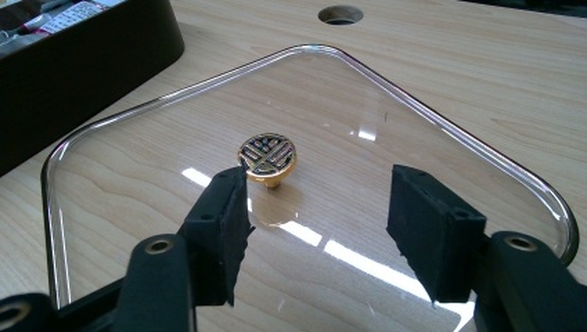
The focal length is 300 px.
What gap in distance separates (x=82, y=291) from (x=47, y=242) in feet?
0.142

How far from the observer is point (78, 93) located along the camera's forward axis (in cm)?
22.6

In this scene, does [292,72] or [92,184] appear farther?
[292,72]

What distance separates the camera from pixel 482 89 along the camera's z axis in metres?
0.236

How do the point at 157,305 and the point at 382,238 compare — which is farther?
the point at 382,238

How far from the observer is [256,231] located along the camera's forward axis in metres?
0.168

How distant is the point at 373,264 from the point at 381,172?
61 millimetres

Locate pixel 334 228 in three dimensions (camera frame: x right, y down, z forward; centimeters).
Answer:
(2.3, 3.5, 16.6)

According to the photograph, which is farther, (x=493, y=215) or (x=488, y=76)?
(x=488, y=76)

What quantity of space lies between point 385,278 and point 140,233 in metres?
0.136

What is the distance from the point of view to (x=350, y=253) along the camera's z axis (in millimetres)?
157

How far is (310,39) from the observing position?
0.992 feet

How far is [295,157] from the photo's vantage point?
0.164 m

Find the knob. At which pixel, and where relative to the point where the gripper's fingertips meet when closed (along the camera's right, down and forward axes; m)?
(267, 158), offset (-0.022, -0.011, 0.051)

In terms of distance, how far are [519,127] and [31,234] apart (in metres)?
0.320

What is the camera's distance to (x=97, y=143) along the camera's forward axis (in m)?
0.223

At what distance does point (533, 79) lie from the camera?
239 mm

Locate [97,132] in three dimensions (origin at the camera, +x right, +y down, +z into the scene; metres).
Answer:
(-0.151, -0.026, 0.232)
